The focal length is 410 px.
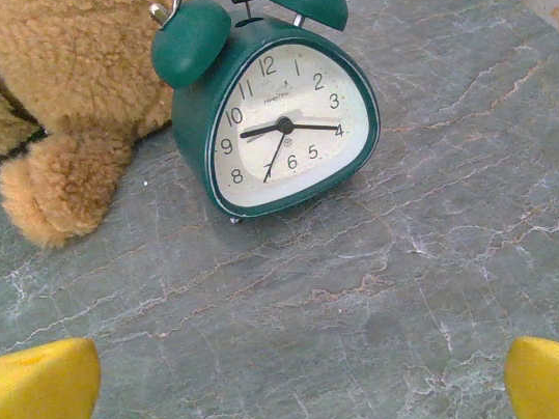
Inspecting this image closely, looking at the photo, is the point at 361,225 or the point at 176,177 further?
the point at 176,177

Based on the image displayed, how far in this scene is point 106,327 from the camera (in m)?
0.177

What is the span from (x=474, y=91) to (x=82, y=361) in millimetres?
252

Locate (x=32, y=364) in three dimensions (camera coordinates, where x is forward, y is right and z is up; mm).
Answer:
(79, -47, -30)

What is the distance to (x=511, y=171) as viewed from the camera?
20.4cm

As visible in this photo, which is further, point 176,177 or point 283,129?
point 176,177

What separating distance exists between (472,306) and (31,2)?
237 mm

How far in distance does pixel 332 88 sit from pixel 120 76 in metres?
0.110

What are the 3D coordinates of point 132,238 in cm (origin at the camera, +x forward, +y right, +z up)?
(20.6, -7.3, -1.4)

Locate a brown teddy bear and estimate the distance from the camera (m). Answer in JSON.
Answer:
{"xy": [58, 74], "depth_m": 0.201}

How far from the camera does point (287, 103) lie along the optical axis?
0.165 metres

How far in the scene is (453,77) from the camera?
258 millimetres

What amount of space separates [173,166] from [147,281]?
73 mm

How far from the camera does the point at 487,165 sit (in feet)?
0.683

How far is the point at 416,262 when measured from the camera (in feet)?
0.586

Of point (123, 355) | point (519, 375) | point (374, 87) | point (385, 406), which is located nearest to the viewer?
point (519, 375)

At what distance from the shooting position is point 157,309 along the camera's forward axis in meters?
0.180

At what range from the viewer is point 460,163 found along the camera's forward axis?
0.693ft

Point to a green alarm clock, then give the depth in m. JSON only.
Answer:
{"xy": [276, 115], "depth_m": 0.167}
